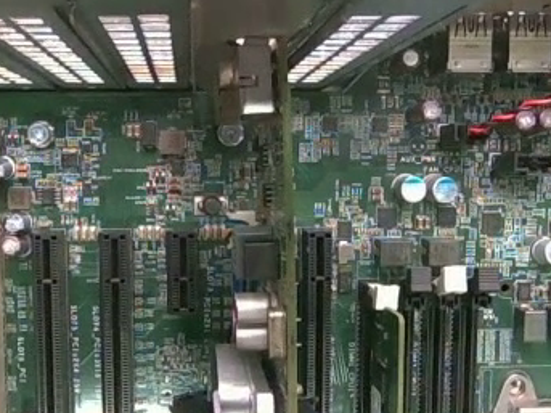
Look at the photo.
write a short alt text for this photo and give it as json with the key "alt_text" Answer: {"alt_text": "close-up view of a green computer motherboard with black expansion slots and a card standing upright across the middle"}
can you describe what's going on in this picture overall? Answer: it's a view down onto a green circuit board inside a computer, packed with small components and long black slots. a card with silvery connectors stands on edge near the middle, and there are memory slots at the lower right. metal panels run along the top, with a red wire at the right edge.
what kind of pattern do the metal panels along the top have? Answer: rows of small slotted vent holes
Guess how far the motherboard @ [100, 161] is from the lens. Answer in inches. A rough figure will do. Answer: 8 inches
